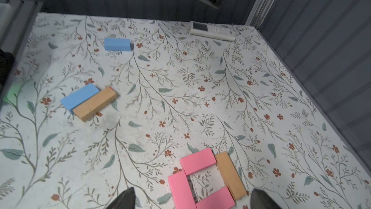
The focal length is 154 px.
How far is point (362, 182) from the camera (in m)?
0.347
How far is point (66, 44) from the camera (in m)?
0.370
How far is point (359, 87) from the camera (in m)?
0.406
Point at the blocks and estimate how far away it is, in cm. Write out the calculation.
Pixel: (197, 165)
Edges: (182, 168), (213, 154)
Apparent size = √((213 - 182)² + (168 - 154)²) = 34 px
Actual size ≈ 6.3 cm
Distance from the camera = focal length · actual size / apparent size = 154 · 6.3 / 34 = 28.5 cm
